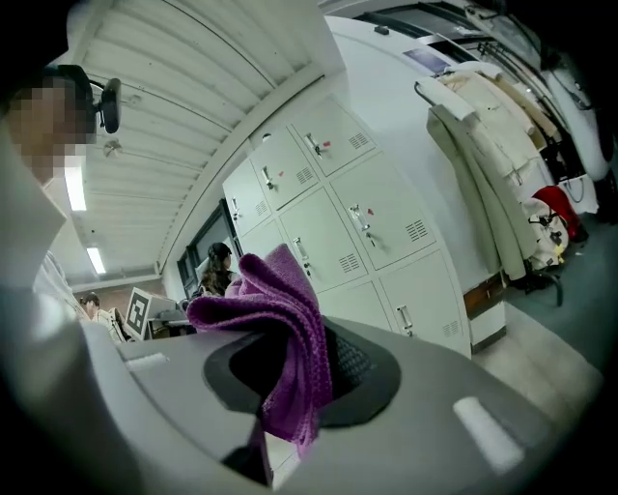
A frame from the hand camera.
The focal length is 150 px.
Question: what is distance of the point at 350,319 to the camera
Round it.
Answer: 59 cm.

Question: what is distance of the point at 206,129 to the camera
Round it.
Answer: 122 cm.

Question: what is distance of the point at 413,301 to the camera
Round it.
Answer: 48 cm.

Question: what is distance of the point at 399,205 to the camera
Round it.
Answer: 50 cm.

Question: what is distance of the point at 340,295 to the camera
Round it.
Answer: 61 cm.

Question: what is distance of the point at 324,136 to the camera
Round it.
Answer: 61 cm.

